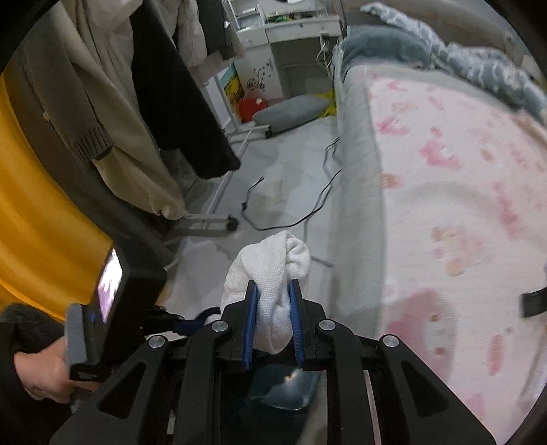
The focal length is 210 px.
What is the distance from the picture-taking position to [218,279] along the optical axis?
2.205ft

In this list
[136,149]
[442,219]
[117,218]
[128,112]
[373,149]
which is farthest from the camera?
[117,218]

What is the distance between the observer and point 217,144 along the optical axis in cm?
45.4

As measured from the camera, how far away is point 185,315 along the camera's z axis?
0.619 m

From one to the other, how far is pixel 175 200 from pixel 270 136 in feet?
2.707

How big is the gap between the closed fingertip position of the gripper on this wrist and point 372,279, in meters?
0.081

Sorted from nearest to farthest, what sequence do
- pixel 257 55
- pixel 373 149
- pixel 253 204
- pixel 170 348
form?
pixel 170 348 < pixel 373 149 < pixel 253 204 < pixel 257 55

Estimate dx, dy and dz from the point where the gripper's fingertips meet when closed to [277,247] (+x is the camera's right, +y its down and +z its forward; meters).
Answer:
(0.002, -0.026, 0.007)

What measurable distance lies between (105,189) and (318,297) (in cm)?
67.1

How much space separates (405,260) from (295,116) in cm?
118.4

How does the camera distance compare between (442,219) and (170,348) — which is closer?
(170,348)

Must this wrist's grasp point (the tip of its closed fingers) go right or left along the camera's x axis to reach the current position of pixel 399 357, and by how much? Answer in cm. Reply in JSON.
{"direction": "right", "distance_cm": 4.2}

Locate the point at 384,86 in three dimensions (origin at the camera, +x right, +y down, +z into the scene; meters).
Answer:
(0.241, -0.311, 0.326)

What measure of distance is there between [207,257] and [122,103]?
22.91 inches

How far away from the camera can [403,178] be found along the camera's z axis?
177 mm

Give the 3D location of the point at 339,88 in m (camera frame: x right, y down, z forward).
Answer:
(0.298, -0.636, 0.747)

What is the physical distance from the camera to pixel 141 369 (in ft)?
0.163

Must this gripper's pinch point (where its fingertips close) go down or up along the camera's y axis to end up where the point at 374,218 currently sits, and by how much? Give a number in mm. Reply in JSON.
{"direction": "up", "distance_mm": 48}

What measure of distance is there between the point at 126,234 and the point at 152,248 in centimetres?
12.4

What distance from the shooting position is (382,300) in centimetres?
12.9

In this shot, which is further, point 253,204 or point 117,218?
point 253,204

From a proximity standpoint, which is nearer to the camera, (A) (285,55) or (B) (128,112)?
(B) (128,112)

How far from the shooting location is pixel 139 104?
0.372 m

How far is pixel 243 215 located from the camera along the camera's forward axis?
0.809m

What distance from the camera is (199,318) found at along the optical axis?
30.4cm

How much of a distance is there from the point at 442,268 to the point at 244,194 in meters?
0.824

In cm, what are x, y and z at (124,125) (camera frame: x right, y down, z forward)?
(-28.5, -20.2, 29.0)
